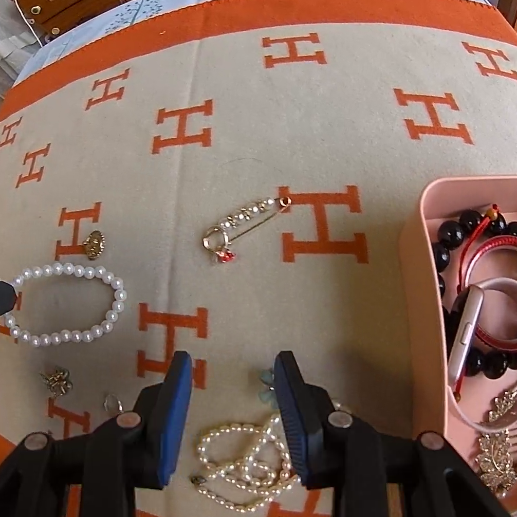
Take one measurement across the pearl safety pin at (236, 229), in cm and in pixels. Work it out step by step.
Physical size ~ 4.6 cm
Endpoints: (210, 253), (270, 198)
Size in pixels = sqrt((270 - 210)**2 + (253 - 198)**2) = 81 px
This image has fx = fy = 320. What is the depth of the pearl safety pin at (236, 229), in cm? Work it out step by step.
Depth = focal length * physical size / size in pixels = 320 * 4.6 / 81 = 18.2 cm
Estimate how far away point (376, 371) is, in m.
0.14
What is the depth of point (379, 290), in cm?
14.8
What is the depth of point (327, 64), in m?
0.18
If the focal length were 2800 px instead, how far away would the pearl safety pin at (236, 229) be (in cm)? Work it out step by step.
Depth = focal length * physical size / size in pixels = 2800 * 4.6 / 81 = 159.0 cm
